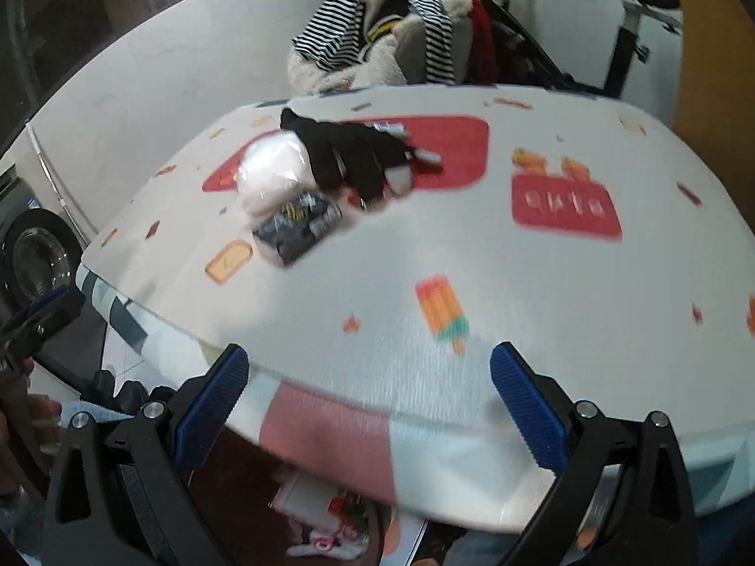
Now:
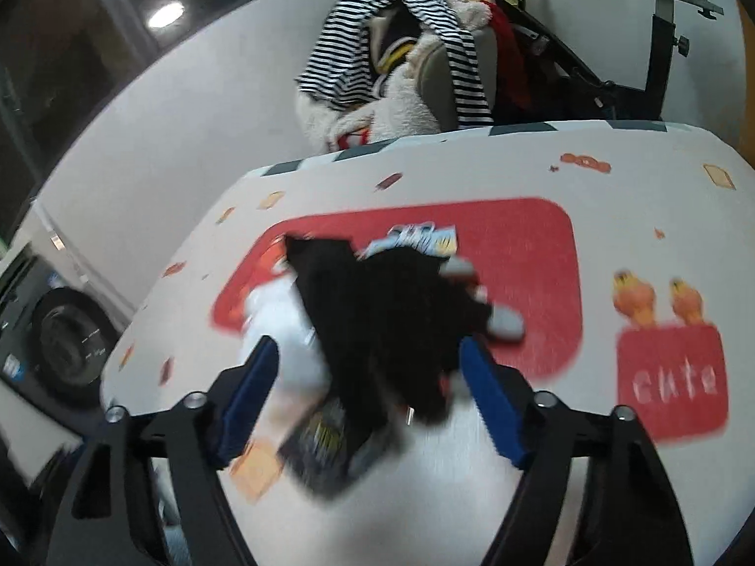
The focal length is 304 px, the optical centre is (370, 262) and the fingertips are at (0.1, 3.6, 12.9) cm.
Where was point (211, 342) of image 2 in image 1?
[200, 201]
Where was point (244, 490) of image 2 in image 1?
[214, 277]
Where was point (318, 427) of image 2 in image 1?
[287, 207]
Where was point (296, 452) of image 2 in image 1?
[268, 229]
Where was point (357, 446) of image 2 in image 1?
[315, 215]
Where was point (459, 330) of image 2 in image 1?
[398, 161]
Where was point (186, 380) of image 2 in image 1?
[173, 227]
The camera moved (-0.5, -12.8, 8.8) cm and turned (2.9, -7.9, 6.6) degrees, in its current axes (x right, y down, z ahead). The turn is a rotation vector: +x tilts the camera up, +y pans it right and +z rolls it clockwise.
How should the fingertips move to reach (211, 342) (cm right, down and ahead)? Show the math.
In image 1: (200, 201)
Lens distortion: too large to triangulate
Estimated depth ~ 29.4 cm
Right of the camera ~ -17.7 cm
Down from the camera ~ 8.9 cm
Offset = (right, down, depth) - fingertips = (-17.7, 8.9, 29.4) - (0.1, 3.6, 12.9) = (-17.8, 5.3, 16.5) cm
Would the fingertips close on that exact spot? no
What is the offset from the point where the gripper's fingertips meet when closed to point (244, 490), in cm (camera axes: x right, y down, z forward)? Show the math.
In image 1: (214, 277)
Lens distortion: too large to triangulate
Estimated depth ~ 16.3 cm
Right of the camera ~ -9.4 cm
Down from the camera ~ 16.9 cm
Offset = (right, down, depth) - fingertips = (-9.4, 16.9, 16.3) - (0.1, 3.6, 12.9) = (-9.5, 13.3, 3.4) cm
Would the fingertips close on that exact spot? no
